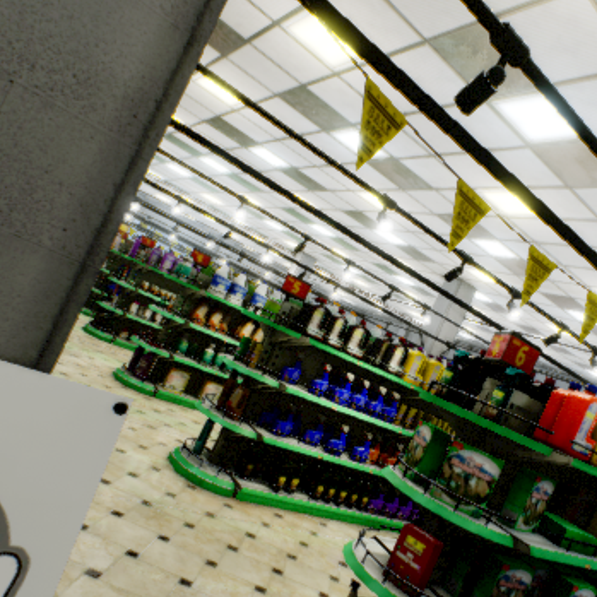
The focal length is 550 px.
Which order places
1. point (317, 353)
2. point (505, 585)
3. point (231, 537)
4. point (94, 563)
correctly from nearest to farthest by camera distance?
point (505, 585), point (94, 563), point (231, 537), point (317, 353)

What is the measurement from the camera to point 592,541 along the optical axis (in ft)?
11.0

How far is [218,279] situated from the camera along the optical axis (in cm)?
957

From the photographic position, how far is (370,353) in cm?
683

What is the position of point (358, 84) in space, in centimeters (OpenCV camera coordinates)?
(79, -259, 696)

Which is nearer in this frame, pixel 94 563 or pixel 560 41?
pixel 94 563

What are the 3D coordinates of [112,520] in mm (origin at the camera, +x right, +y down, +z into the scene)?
(-1423, 1753, 4394)

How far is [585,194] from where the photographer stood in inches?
258

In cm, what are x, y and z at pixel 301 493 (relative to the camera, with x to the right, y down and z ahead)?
(7, 241, 659)

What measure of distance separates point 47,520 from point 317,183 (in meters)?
11.4

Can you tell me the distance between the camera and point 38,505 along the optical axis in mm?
1067

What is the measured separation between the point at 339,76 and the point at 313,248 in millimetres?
13800

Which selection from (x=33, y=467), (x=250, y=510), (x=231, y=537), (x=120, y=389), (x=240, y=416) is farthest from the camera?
(x=120, y=389)

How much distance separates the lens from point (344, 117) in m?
8.09

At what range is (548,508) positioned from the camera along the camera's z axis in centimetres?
394

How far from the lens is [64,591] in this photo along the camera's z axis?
3290mm

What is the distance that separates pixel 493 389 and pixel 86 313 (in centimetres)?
1414

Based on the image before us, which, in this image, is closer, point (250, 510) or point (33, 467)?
point (33, 467)

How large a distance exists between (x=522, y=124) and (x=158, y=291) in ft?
32.1

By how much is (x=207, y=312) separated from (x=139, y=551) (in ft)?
19.5

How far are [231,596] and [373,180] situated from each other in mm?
7750

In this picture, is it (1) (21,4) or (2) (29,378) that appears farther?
(1) (21,4)

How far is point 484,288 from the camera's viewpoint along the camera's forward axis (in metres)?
13.9
